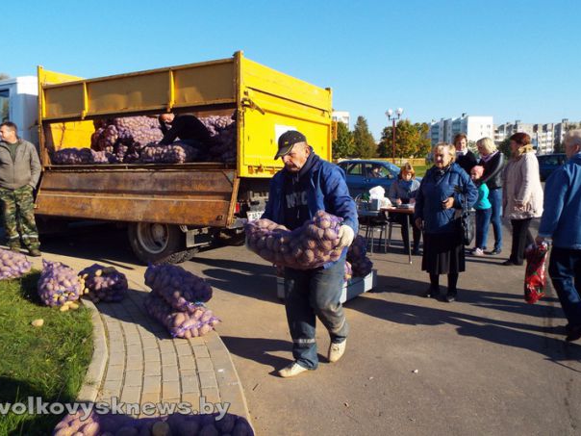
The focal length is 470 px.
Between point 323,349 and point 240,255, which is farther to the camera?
point 240,255

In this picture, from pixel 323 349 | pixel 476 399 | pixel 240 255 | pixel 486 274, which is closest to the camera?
pixel 476 399

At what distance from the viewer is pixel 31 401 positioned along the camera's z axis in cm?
277

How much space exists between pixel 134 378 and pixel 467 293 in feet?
13.6

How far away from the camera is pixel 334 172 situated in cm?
338

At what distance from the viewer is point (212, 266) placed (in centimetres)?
725

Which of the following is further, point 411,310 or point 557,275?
point 411,310

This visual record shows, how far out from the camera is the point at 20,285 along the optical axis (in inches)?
209

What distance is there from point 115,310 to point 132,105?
142 inches

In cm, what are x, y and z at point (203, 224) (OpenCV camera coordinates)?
(-115, 9, 620)

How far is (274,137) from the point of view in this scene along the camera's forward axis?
273 inches

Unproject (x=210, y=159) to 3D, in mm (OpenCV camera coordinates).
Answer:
(-1171, -855, 6848)

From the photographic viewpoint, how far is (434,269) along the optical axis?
5.38m

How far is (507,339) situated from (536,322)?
0.63 m

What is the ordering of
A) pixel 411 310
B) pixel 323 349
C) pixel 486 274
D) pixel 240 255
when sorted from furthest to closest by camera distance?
pixel 240 255, pixel 486 274, pixel 411 310, pixel 323 349

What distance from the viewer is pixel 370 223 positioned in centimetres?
795

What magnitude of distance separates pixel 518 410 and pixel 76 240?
8.84 meters

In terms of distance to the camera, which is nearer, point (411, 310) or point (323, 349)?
point (323, 349)

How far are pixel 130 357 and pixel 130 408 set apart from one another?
79cm

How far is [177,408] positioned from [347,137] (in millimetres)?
56649

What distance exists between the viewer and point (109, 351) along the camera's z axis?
3646 mm

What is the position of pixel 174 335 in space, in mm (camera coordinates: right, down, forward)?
(-991, 1003, 4012)

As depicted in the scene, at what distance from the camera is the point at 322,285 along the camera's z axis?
337cm
